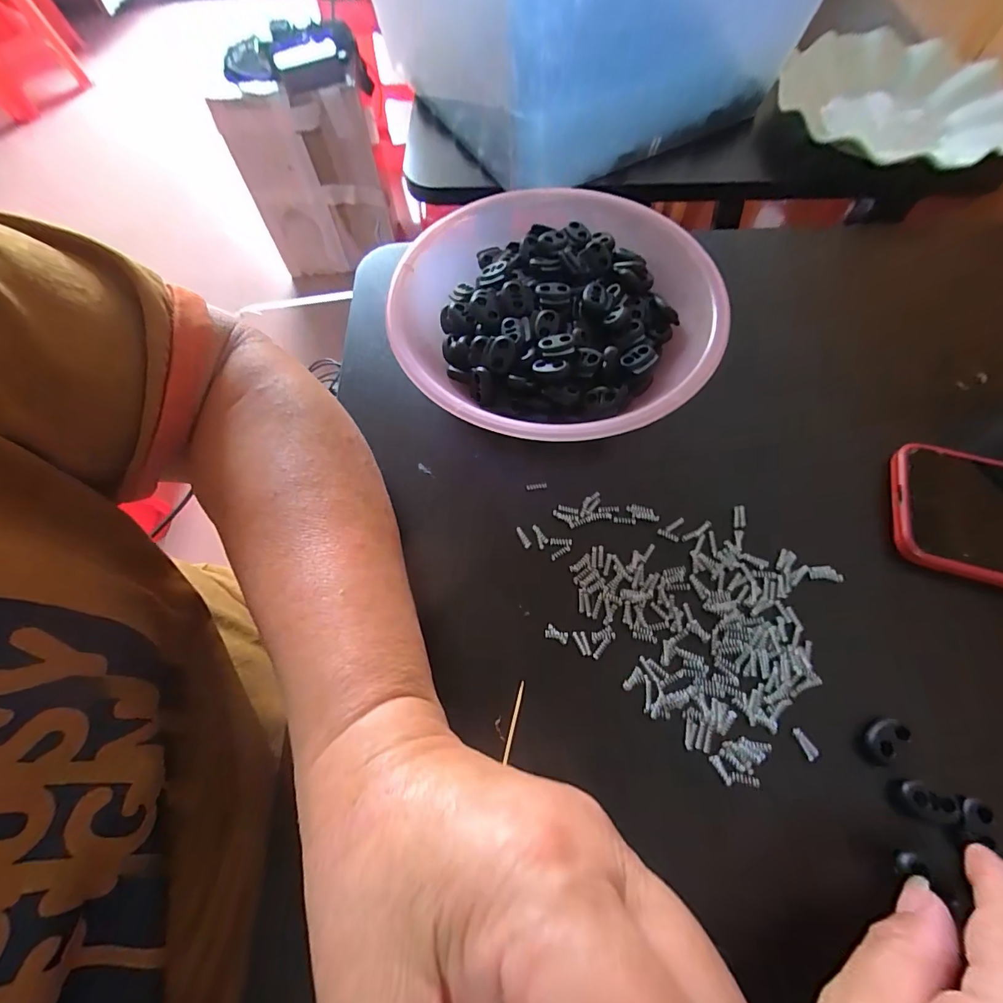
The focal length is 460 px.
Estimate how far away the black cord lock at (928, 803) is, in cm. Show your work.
Opposite edges: (896, 790), (960, 819)
Physical size ≈ 2.8 cm
Apparent size = √((960 − 896)² + (819 − 790)²) = 70 px
Distance from the camera = focal length × physical size / apparent size = 460 × 2.8 / 70 = 18.4 cm
